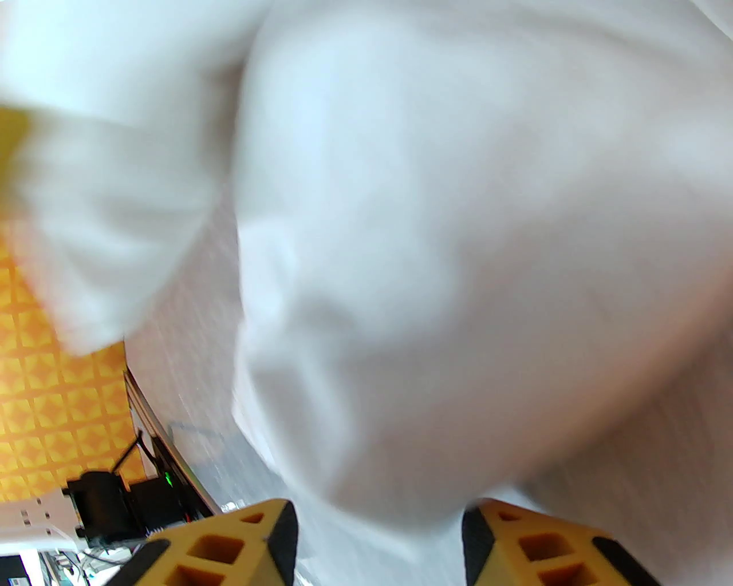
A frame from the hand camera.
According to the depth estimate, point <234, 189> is 0.18 metres from the camera.
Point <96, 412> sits 0.53 metres from the camera.
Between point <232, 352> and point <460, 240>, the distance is 0.16 metres.
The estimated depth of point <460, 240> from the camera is 0.10 metres.
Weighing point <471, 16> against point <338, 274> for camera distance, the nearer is point <471, 16>.
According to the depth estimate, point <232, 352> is 0.21 metres from the camera.
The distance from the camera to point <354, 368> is 0.13 metres.
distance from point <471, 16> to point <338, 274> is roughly 0.10 metres
